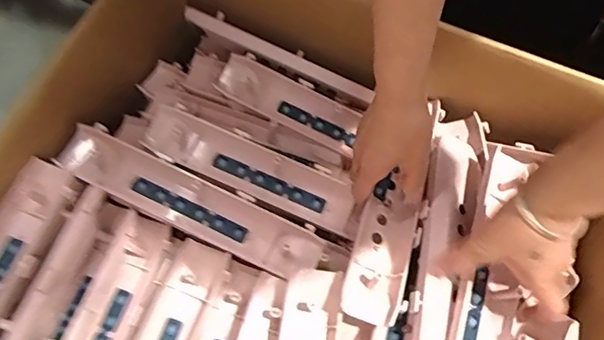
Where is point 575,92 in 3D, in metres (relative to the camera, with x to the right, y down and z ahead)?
(0.258, -0.073, 0.450)

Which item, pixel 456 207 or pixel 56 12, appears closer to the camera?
pixel 456 207

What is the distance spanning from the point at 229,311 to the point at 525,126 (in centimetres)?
36.3

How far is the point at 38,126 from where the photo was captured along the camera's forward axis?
1.473ft

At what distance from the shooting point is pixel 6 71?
78.0 centimetres

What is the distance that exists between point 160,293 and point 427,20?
341mm

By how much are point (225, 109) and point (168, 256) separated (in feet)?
0.58

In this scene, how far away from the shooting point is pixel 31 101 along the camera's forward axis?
432 millimetres

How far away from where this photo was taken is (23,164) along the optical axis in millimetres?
450

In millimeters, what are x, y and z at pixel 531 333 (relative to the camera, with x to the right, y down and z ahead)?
(195, 139, 405)

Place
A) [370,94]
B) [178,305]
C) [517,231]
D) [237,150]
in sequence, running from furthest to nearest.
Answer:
[370,94] → [237,150] → [178,305] → [517,231]

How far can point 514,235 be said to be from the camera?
1.111ft

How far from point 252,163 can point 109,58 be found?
188mm

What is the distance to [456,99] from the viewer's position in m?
0.53

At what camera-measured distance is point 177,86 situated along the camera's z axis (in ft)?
1.82

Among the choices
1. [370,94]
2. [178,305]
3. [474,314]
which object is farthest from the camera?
[370,94]

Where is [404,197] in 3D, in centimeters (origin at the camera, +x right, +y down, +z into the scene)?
(10.6, 2.9, 49.5)

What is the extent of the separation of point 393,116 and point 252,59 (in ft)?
0.75

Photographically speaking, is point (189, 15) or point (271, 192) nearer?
point (271, 192)

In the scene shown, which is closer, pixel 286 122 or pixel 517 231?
pixel 517 231

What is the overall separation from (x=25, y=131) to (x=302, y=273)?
286 mm

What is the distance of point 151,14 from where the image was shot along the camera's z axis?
548 mm

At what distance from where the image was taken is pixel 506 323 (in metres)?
0.42
